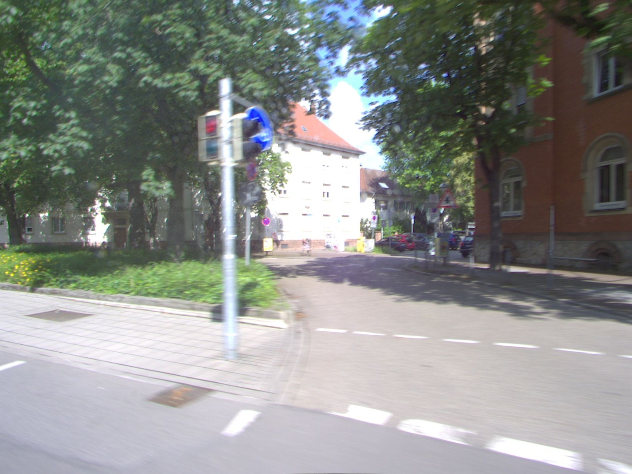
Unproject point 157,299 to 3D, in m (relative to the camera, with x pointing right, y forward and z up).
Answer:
(-3.38, 8.41, -1.29)

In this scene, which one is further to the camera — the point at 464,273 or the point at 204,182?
the point at 204,182

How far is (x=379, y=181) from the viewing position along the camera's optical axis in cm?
5485

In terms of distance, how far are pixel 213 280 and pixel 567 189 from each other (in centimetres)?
1424

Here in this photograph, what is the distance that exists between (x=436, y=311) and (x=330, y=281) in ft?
18.2

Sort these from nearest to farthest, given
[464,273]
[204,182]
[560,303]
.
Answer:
1. [560,303]
2. [464,273]
3. [204,182]

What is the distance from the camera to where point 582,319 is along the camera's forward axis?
22.2ft

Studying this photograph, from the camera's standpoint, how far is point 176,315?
7.67 m

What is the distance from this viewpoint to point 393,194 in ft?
173

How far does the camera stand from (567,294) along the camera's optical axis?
914cm

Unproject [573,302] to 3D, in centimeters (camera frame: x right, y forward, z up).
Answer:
(562, 819, -138)

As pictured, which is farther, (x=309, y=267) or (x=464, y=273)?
(x=309, y=267)

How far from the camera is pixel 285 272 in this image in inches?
651

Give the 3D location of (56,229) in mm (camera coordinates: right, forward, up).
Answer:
(-26509, 40948, 726)

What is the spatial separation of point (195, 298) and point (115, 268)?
16.8 feet

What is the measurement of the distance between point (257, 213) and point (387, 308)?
930 inches

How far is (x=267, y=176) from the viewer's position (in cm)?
2866

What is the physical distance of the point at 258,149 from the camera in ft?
16.9

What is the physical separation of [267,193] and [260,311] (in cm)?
2879

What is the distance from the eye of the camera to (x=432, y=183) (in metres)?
42.0

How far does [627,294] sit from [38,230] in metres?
47.4

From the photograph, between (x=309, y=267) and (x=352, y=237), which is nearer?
(x=309, y=267)

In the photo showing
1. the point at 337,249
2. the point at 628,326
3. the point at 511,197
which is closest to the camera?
the point at 628,326
